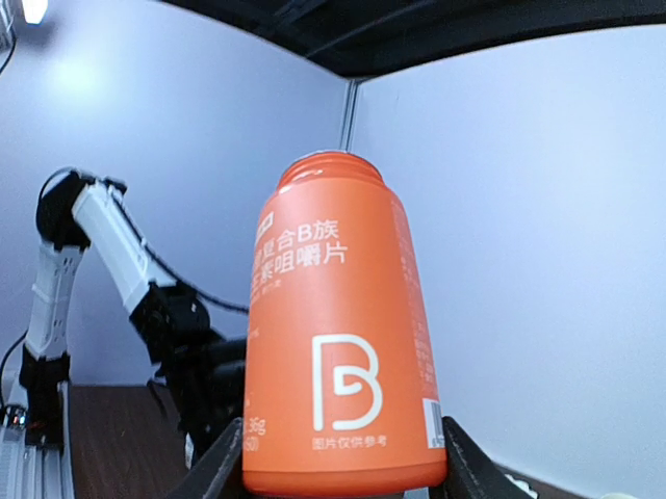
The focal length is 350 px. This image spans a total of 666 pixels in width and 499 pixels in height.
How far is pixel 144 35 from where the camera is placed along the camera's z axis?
0.66 metres

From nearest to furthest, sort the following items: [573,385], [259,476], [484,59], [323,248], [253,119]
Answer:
[259,476]
[323,248]
[573,385]
[484,59]
[253,119]

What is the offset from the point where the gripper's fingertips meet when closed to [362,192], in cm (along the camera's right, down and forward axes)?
(0.5, -7.0, 0.9)

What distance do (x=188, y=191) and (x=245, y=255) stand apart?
229 mm

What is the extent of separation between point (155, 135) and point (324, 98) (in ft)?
1.76

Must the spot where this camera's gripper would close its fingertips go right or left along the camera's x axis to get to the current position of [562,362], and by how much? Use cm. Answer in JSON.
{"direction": "right", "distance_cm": 42.9}

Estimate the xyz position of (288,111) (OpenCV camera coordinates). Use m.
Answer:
(-0.142, -0.389, 0.960)

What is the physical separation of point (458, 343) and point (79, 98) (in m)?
1.01

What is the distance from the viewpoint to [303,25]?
3158mm

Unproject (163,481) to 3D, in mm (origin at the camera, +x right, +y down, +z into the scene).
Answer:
(-261, 351, 402)

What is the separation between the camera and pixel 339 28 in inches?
121.22

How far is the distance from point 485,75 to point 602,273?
1.801 feet

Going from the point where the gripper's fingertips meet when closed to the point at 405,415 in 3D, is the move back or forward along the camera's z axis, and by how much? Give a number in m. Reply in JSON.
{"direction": "back", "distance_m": 0.024}

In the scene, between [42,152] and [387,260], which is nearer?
[387,260]

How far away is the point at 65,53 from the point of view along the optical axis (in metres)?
0.54

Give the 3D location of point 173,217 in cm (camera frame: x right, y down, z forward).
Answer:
(-39.4, -7.0, 78.1)

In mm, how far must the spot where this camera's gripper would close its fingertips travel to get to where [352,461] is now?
35

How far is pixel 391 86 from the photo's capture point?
1.00 metres

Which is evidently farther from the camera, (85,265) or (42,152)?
(85,265)

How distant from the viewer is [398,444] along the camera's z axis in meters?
0.06

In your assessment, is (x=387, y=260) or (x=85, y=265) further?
(x=85, y=265)

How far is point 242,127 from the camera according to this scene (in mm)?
872

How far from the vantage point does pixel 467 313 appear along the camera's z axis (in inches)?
29.08

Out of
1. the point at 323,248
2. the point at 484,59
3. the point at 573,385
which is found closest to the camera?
the point at 323,248

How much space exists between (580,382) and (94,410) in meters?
0.94

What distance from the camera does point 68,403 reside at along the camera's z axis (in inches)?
19.95

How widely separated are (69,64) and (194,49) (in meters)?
0.32
